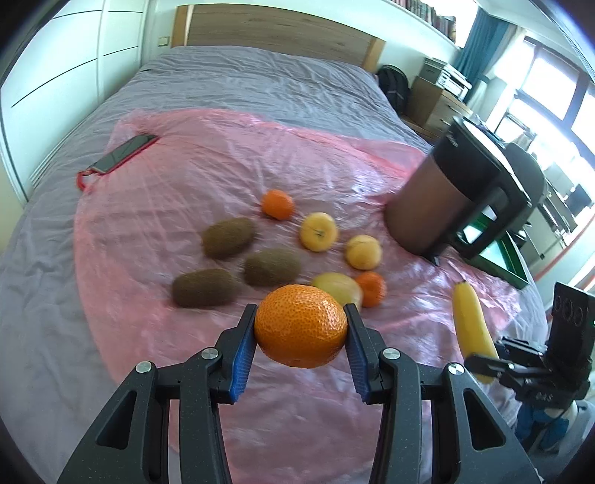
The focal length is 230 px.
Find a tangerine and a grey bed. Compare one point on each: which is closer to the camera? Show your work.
Tangerine: at (300, 325), depth ≈ 8.9 cm
Grey bed: at (260, 82), depth ≈ 76.9 cm
Depths: 8.9 < 76.9
Answer: tangerine
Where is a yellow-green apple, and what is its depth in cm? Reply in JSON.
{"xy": [340, 285], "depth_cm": 23.8}
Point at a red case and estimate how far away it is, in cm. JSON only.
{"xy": [123, 152], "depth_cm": 34.0}
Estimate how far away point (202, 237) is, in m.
0.262
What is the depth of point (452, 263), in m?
0.365
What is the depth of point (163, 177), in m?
0.302
